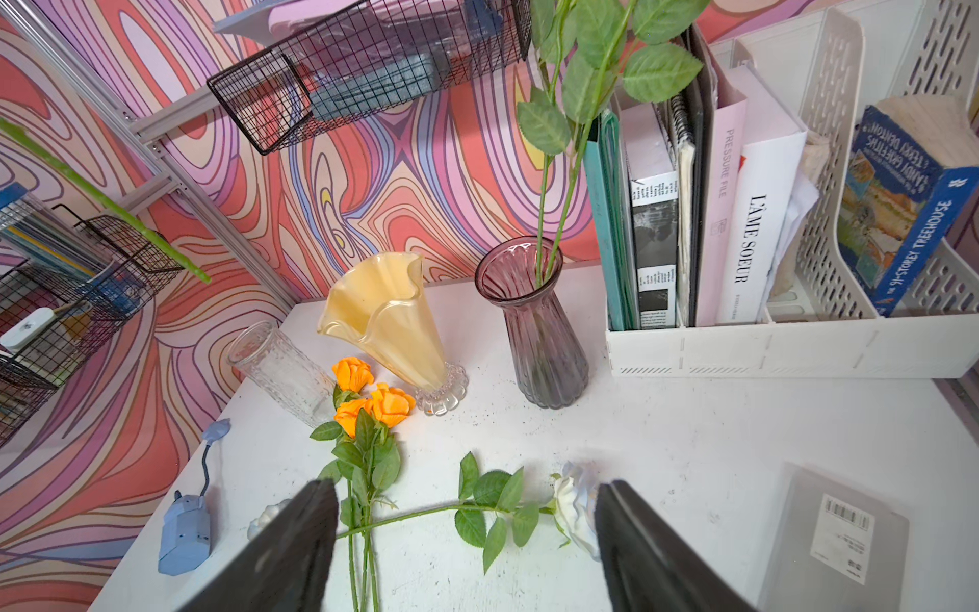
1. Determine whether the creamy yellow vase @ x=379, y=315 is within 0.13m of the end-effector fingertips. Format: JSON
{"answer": false}
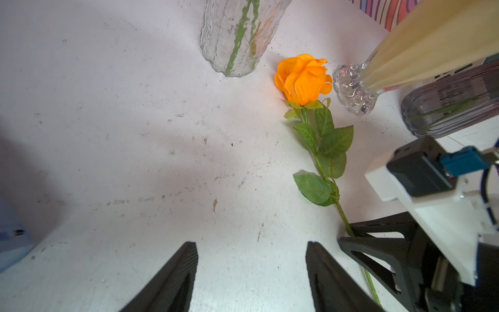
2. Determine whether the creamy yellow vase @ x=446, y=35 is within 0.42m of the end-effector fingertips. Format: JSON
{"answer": true}
